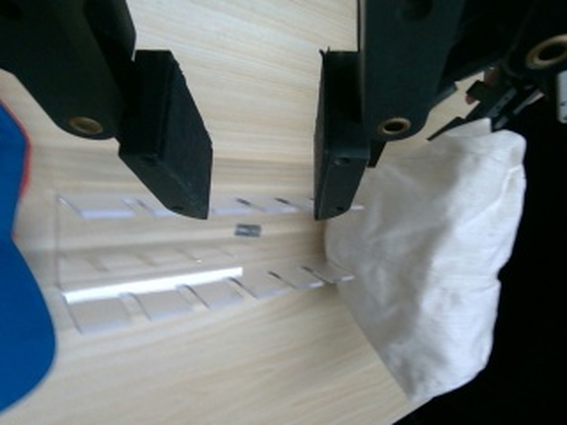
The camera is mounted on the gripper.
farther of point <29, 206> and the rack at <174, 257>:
the rack at <174, 257>
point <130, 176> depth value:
10.8 inches
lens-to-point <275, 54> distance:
12.9 inches
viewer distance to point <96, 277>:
10.6 inches
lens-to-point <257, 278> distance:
13.6 inches
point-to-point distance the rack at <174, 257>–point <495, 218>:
10.0 inches
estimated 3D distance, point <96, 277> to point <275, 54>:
8.9 inches
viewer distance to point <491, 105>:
14.4 inches
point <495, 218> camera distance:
11.8 inches
